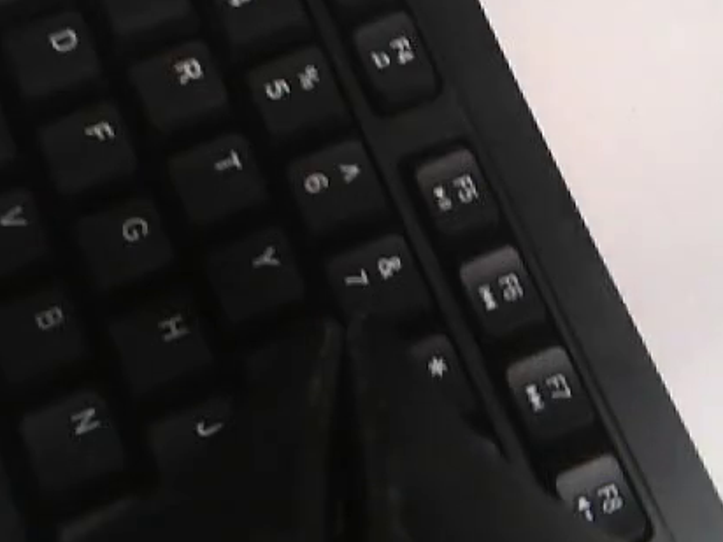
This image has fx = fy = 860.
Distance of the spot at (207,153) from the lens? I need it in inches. 6.0 inches
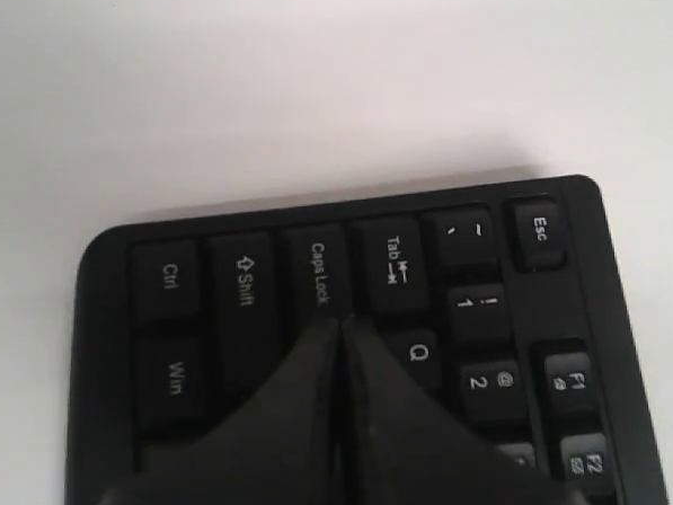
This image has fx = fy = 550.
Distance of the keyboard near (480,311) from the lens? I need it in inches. 5.5 inches
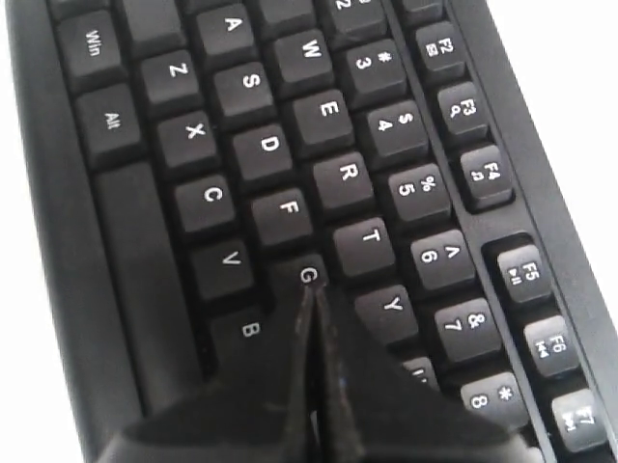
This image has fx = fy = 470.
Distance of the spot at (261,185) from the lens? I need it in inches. 5.2 inches
